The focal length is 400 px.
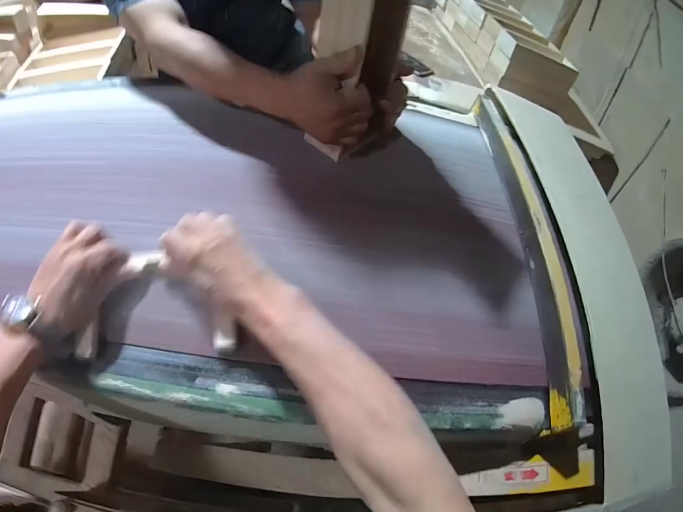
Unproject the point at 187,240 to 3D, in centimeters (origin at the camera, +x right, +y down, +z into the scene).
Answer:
(-14.0, -1.6, 34.6)

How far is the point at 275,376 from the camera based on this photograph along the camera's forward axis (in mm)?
368

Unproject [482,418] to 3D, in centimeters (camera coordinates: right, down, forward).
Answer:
(16.6, 16.8, 39.4)

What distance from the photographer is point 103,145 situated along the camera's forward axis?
1.492 feet

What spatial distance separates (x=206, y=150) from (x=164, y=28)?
21.7 centimetres

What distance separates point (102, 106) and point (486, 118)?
643 mm

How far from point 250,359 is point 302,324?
0.085 m

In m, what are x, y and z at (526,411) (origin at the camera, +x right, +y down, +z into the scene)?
(0.231, 0.168, 0.409)

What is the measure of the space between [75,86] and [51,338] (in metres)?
0.532

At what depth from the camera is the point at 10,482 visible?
0.465 metres

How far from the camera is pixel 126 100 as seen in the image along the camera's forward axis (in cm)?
53.9

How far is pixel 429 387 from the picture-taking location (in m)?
0.395

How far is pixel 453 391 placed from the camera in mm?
400

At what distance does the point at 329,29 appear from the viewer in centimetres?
40.6

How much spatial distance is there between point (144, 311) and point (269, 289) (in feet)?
0.466

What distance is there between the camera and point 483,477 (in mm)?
409

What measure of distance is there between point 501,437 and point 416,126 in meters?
0.474

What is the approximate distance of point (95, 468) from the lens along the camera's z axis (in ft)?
1.768
